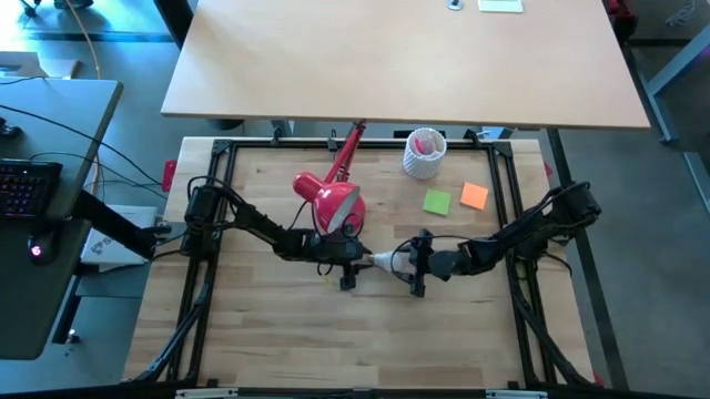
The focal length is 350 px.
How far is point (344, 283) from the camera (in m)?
0.94
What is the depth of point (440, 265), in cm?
82.1
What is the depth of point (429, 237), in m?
0.97
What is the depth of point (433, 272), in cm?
91.7
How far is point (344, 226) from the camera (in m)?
0.99
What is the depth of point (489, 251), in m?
0.82
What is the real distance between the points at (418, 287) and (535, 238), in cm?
31.0
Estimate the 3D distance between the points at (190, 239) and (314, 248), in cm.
31.1
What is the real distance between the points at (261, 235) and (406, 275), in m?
0.40
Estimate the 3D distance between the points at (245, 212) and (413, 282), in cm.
45.7
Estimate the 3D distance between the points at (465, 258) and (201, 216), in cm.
59.6
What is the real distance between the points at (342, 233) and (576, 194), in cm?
57.1
